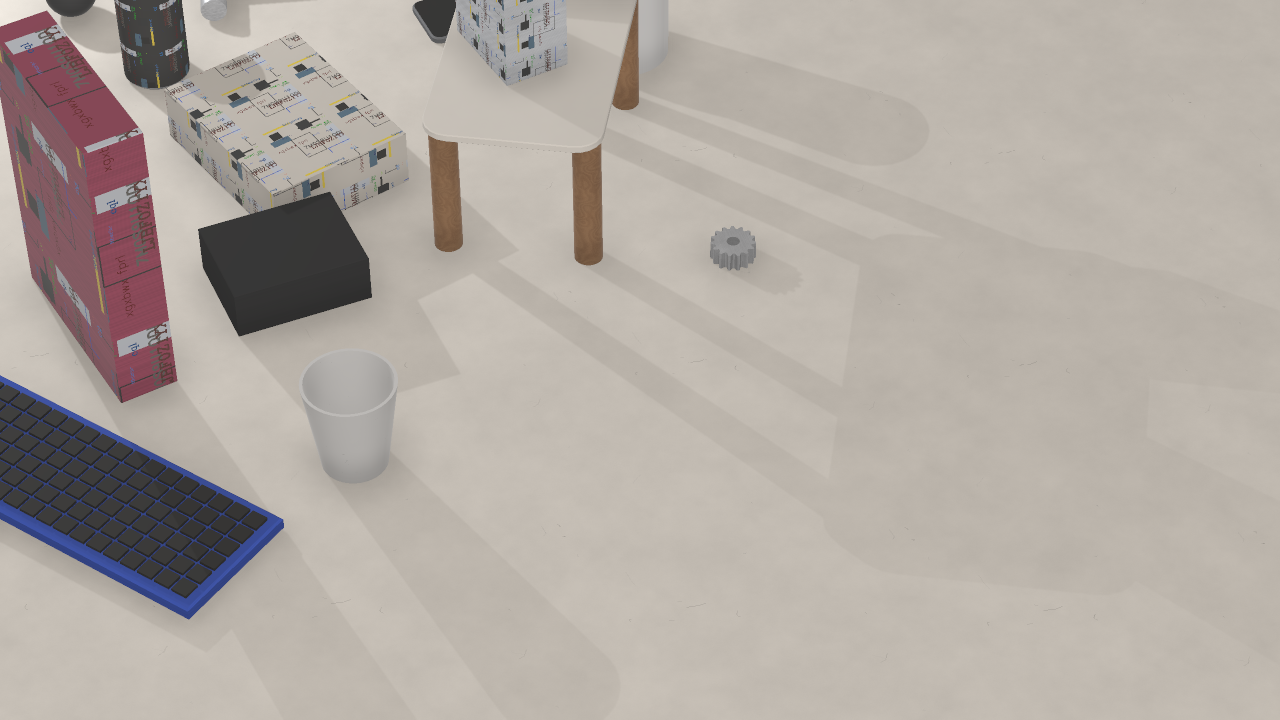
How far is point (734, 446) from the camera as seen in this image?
2.94 meters

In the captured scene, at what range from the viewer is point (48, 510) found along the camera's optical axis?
2.86 metres

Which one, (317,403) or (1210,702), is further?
(317,403)

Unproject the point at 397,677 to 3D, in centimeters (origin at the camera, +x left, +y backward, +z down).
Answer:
(20.2, -274.3, 26.5)

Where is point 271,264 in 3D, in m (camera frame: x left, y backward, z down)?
(0.341, -3.044, -0.088)

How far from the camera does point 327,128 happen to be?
10.407 ft

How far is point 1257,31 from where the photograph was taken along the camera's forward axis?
337.6cm

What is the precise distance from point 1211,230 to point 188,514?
101.8 centimetres

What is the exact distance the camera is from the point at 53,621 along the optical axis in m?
2.79

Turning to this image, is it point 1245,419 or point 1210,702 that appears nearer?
point 1210,702

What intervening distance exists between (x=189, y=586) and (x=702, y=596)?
43.7cm

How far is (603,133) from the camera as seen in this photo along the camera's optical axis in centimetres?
301.5

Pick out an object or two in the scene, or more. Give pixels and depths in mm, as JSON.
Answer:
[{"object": "box", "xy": [285, 263], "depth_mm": 3045}]

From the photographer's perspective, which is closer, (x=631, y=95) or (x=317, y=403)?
(x=317, y=403)

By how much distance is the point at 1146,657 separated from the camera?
2.76 m

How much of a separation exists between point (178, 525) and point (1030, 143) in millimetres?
950

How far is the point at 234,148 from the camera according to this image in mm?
3151

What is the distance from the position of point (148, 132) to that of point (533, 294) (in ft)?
1.50
